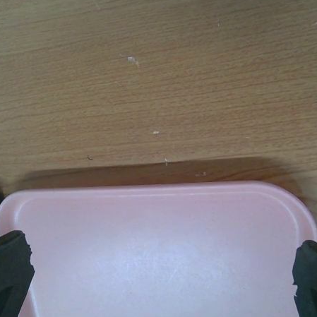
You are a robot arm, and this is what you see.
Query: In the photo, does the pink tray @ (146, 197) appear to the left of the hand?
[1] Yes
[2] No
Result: 1
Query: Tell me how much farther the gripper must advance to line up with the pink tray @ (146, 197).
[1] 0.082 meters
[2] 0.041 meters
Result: 1
